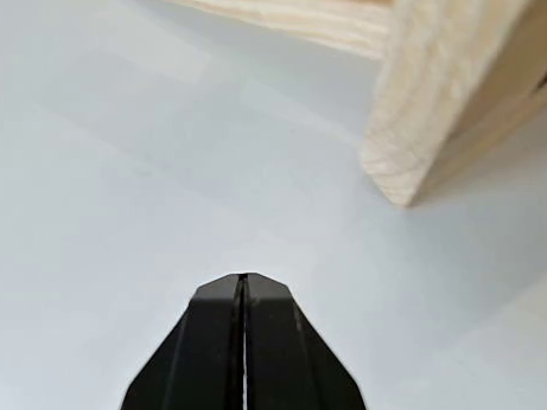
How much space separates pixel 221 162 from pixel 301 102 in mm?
47

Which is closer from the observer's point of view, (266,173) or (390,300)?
(390,300)

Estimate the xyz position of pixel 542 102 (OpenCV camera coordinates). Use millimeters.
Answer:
(93, -35, 142)

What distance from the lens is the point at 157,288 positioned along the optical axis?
0.141 metres

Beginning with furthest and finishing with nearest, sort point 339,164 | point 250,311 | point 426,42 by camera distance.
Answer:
1. point 339,164
2. point 426,42
3. point 250,311

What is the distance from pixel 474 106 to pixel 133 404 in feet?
0.343

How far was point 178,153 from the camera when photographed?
17.8 cm

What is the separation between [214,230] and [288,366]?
0.097m

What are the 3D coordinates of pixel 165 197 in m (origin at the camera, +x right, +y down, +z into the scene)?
(-0.050, -0.004, 0.166)

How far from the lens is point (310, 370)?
0.197ft

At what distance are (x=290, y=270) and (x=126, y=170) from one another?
0.102 m

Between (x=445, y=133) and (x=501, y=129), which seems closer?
(x=445, y=133)

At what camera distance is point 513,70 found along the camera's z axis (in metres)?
0.098

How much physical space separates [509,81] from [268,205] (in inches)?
3.32

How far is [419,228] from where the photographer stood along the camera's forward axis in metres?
0.136

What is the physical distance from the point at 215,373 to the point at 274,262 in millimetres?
81

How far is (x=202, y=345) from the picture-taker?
6.3cm

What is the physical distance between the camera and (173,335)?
0.065 m

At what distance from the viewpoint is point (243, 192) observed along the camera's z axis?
6.22 inches

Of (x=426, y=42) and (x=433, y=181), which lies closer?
(x=426, y=42)

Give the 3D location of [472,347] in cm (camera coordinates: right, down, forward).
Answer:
(6.2, 4.4, 11.2)

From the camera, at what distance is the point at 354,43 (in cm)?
18.7

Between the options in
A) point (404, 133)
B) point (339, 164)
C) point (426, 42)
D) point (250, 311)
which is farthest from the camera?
point (339, 164)
